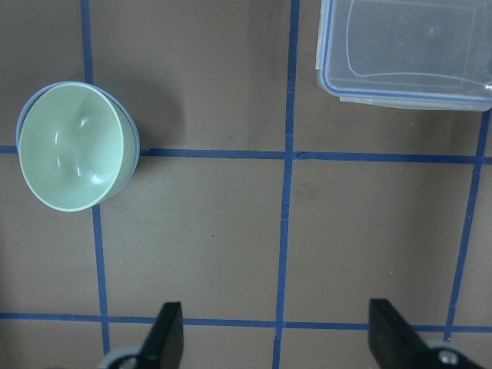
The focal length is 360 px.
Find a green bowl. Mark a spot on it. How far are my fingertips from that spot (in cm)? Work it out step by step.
Where the fingertips would meet: at (274, 315), depth ≈ 16.0 cm
Green bowl: at (72, 146), depth ≈ 43.2 cm
Forward = object depth − fingertip depth = 43.2 − 16.0 = 27.2 cm
Right of the fingertips ≈ -22.8 cm
Down from the fingertips ≈ -10.3 cm
Total distance = √(forward² + right² + down²) = √(27.2² + (-22.8)² + (-10.3)²) = 37.0 cm
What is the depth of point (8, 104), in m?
0.436
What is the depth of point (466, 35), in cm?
35.0
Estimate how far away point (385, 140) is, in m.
0.434
